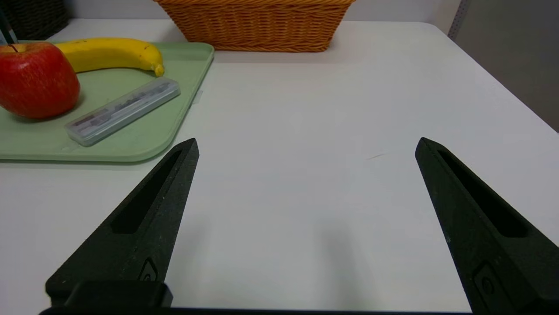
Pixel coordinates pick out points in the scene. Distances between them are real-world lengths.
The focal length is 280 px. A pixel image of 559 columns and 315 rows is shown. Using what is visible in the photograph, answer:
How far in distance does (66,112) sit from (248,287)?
296 mm

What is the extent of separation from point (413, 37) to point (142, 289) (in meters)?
0.574

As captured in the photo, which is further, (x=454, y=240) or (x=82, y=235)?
(x=82, y=235)

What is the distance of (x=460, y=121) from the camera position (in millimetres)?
311

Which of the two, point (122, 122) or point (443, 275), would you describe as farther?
point (122, 122)

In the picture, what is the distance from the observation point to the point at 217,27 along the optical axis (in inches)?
16.55

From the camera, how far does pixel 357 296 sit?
17.3cm

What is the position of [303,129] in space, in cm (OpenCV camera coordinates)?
(2.3, -3.1, 30.0)

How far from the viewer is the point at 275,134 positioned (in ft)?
0.957

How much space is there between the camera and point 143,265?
0.072 m

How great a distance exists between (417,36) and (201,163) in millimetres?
462

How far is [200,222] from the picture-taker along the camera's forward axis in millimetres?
214

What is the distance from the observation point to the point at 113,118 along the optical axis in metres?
0.289

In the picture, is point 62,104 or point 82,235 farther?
point 62,104

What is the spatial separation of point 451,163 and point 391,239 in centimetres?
12.0

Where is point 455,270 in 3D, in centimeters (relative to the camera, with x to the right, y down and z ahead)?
(11.4, 7.3, 18.5)

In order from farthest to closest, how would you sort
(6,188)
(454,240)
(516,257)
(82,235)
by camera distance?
(6,188)
(82,235)
(454,240)
(516,257)

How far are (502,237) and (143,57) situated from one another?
412mm

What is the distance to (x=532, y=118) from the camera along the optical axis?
0.315m

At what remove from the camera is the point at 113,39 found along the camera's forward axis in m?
0.386

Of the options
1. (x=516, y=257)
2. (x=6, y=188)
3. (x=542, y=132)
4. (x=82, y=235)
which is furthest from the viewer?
(x=542, y=132)

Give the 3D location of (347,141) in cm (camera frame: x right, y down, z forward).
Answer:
(6.6, -1.7, 28.5)

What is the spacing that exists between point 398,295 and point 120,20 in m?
0.679
